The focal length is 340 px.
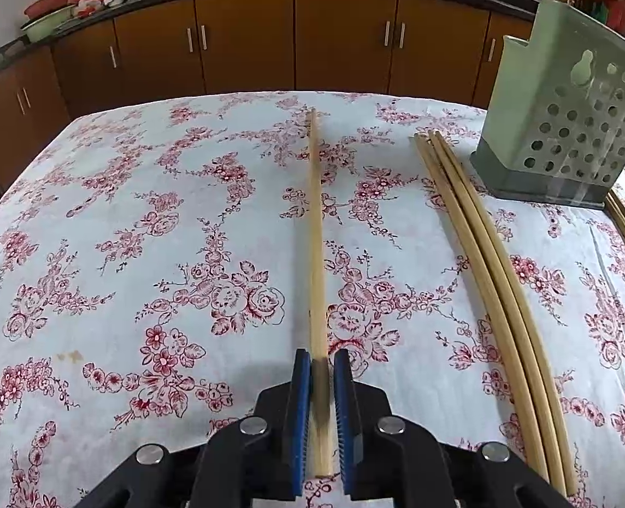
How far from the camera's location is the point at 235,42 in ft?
3.655

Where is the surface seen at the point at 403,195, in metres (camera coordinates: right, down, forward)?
(0.056, -0.037, 0.203)

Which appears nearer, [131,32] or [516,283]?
[516,283]

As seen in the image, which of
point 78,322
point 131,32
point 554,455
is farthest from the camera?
point 131,32

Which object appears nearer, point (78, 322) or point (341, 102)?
point (78, 322)

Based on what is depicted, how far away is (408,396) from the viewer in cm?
11.9

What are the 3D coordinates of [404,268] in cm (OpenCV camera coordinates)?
(4.5, 0.7, 16.3)

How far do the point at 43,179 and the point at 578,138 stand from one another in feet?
1.405

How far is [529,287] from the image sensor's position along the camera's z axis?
155mm

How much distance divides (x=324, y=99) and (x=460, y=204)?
0.172 meters

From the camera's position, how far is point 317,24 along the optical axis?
3.490ft

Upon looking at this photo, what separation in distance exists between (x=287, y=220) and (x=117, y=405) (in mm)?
127

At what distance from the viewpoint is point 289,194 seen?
0.202 metres

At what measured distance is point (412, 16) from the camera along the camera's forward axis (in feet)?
3.300

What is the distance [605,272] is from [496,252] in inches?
3.71

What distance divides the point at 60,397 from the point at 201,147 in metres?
0.199

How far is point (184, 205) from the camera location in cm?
19.6

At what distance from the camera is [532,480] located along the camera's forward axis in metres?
0.048

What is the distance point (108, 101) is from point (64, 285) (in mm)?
1558

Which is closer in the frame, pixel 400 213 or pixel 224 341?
pixel 224 341

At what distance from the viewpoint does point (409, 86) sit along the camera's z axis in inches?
48.58

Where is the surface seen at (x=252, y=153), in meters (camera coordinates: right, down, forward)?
(-0.044, -0.073, 0.235)

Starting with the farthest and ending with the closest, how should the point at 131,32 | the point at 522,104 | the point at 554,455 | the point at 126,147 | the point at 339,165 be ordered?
the point at 131,32, the point at 126,147, the point at 339,165, the point at 522,104, the point at 554,455
